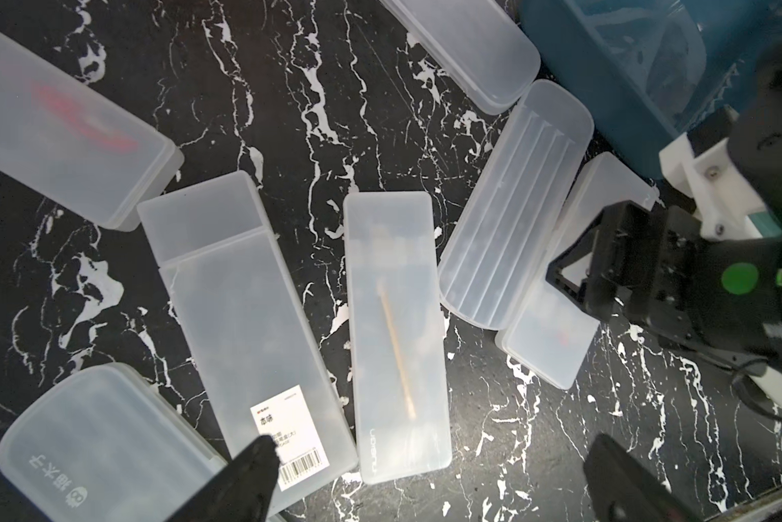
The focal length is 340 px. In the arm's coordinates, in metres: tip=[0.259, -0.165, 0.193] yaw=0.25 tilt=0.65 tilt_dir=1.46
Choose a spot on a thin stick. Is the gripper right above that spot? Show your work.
Thin stick: at (397, 333)
Where the gripper would land: (377, 365)
Error right in the image ≈ 0.014 m
Error up in the image ≈ 0.021 m
Image right, in the arm's axes = (cos(yaw), sin(yaw)) = (cos(0.25), sin(0.25)) = (0.969, 0.247)
Image up, in the arm's axes = (-sin(yaw), cos(yaw)) = (-0.247, 0.969)
Move = error right × image right + error up × image up = 0.014 × (0.969, 0.247) + 0.021 × (-0.247, 0.969) = (0.008, 0.024) m
Target = tip + move = (0.259, -0.165) + (0.008, 0.024) = (0.267, -0.141) m
Length of the move = √(0.008² + 0.024²) = 0.025 m
Lined up (within 0.02 m)? 0.025 ≥ 0.02, so no
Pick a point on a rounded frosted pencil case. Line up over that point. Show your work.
Rounded frosted pencil case: at (106, 454)
Where the gripper would land: (377, 365)
Error right in the image ≈ -0.164 m
Error up in the image ≈ -0.046 m
Image right, in the arm's axes = (cos(yaw), sin(yaw)) = (cos(0.25), sin(0.25)) = (0.969, 0.247)
Image up, in the arm's axes = (-sin(yaw), cos(yaw)) = (-0.247, 0.969)
Move = error right × image right + error up × image up = -0.164 × (0.969, 0.247) + (-0.046) × (-0.247, 0.969) = (-0.148, -0.085) m
Target = tip + move = (0.259, -0.165) + (-0.148, -0.085) = (0.111, -0.250) m
Length of the move = √((-0.148)² + (-0.085)²) = 0.171 m
Lined up to begin with (within 0.02 m)? 0.171 ≥ 0.02, so no
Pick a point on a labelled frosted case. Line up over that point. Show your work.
Labelled frosted case: at (253, 333)
Where the gripper would land: (377, 365)
Error right in the image ≈ -0.083 m
Error up in the image ≈ 0.022 m
Image right, in the arm's axes = (cos(yaw), sin(yaw)) = (cos(0.25), sin(0.25)) = (0.969, 0.247)
Image up, in the arm's axes = (-sin(yaw), cos(yaw)) = (-0.247, 0.969)
Move = error right × image right + error up × image up = -0.083 × (0.969, 0.247) + 0.022 × (-0.247, 0.969) = (-0.086, 0.001) m
Target = tip + move = (0.259, -0.165) + (-0.086, 0.001) = (0.173, -0.164) m
Length of the move = √((-0.086)² + 0.001²) = 0.086 m
Lined up to begin with (within 0.02 m)? 0.086 ≥ 0.02, so no
